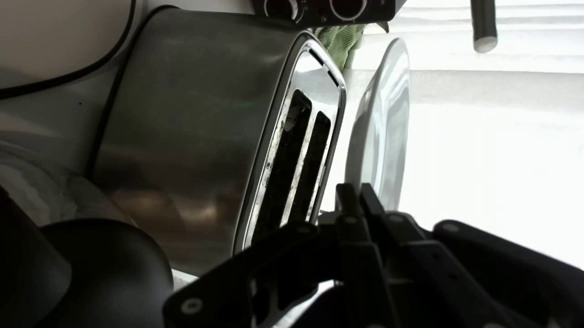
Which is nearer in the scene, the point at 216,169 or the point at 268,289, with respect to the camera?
the point at 268,289

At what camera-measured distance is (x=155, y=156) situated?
0.964 feet

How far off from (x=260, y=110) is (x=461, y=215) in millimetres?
559

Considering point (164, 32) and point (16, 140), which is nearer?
point (16, 140)

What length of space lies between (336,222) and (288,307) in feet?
0.114

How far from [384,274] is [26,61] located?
1.026ft

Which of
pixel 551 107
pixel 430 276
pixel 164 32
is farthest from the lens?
pixel 551 107

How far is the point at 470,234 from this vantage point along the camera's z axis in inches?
4.55

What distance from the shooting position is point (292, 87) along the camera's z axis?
0.952 ft

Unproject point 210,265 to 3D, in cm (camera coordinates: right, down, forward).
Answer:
(-6.6, 8.0, 26.7)

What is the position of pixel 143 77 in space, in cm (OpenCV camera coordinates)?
(-14.1, -8.3, 31.5)

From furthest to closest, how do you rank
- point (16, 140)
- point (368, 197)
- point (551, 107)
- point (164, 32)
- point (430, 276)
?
1. point (551, 107)
2. point (164, 32)
3. point (16, 140)
4. point (368, 197)
5. point (430, 276)

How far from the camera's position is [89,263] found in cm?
14.3

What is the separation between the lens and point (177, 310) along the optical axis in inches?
3.23

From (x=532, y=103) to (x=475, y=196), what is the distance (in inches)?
8.60

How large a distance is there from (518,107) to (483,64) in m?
0.117

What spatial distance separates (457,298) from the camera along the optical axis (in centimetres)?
7.9

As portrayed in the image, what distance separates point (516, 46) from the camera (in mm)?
698

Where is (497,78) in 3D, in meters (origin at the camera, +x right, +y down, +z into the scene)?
(0.422, -0.180, 0.690)

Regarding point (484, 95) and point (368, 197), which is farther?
point (484, 95)

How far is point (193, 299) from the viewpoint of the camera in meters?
0.087

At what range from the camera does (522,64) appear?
687mm

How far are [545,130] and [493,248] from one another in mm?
695
